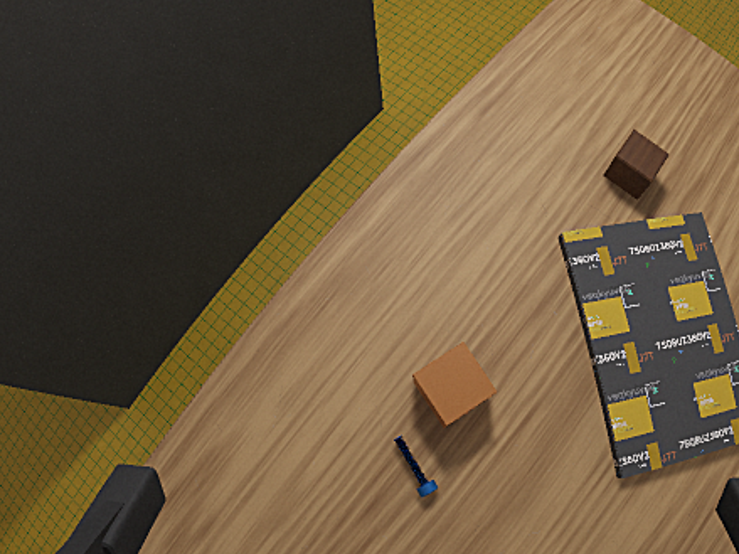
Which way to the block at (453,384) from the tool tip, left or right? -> right
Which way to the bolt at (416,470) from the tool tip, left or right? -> left
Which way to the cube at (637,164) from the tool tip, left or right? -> right
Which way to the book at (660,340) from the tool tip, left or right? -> right
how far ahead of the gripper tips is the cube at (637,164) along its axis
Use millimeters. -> 381 millimeters
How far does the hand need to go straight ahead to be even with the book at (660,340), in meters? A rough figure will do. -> 0.31 meters
